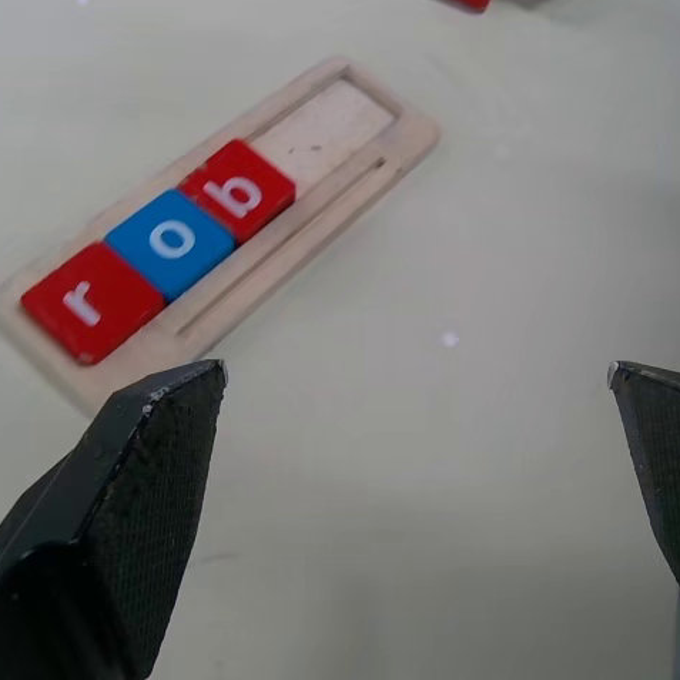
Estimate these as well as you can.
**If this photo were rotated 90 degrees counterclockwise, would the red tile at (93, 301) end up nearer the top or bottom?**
Bottom

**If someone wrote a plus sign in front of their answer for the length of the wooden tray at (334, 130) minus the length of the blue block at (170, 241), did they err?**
No

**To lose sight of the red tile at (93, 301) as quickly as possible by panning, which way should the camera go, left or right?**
Right

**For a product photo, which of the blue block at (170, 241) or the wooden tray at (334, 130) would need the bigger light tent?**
The wooden tray

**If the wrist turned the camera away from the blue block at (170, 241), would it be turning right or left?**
Right

